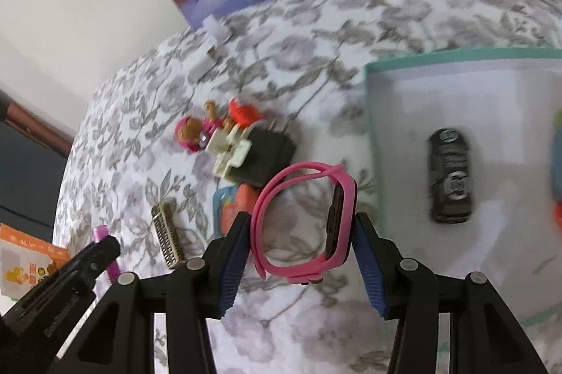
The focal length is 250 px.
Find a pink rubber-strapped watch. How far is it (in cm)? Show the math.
Pixel: (344, 196)
Opposite edges: (251, 217), (351, 227)
Span in the image = sqrt((351 - 251)^2 + (227 - 217)^2) = 100 px
Actual span: about 4.8 cm
Distance from the camera = focal length * actual span / span in the image = 250 * 4.8 / 100 = 12.0 cm
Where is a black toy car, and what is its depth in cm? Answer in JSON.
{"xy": [450, 200], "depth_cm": 13.6}
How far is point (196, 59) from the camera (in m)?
0.318
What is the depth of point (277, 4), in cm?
34.6
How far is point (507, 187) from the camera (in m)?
0.142
